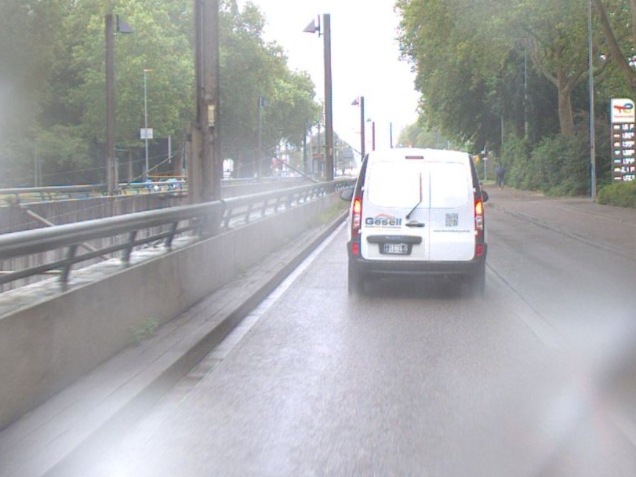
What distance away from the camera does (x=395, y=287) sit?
14.9 m

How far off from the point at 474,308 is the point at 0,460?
29.6ft

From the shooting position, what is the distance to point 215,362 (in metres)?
10.1

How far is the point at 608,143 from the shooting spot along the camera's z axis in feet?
210

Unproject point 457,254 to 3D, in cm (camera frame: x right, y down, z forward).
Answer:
(165, 18, 1497)

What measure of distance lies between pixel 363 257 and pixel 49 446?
8720mm

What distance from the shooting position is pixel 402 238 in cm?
1497

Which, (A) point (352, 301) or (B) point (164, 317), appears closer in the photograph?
(B) point (164, 317)

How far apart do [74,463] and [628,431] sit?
331 cm

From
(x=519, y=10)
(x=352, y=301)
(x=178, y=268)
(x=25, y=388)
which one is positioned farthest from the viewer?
(x=519, y=10)

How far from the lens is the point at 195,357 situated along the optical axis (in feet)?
33.0

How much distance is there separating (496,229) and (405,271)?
53.0 inches

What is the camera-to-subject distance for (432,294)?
1533 centimetres

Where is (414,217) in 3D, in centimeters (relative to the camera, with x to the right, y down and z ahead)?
(114, -23, 1497)

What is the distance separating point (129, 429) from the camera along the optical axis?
7.49 m

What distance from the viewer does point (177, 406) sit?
843 cm

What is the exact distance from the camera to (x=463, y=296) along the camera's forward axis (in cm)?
1518

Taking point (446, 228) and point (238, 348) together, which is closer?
point (238, 348)

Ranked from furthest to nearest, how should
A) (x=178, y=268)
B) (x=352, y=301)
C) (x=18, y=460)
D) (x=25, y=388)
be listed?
1. (x=352, y=301)
2. (x=178, y=268)
3. (x=25, y=388)
4. (x=18, y=460)

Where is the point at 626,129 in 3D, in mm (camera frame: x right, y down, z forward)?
(13308, -4448, 53674)

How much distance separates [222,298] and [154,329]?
3126 mm

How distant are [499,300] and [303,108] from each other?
3186mm
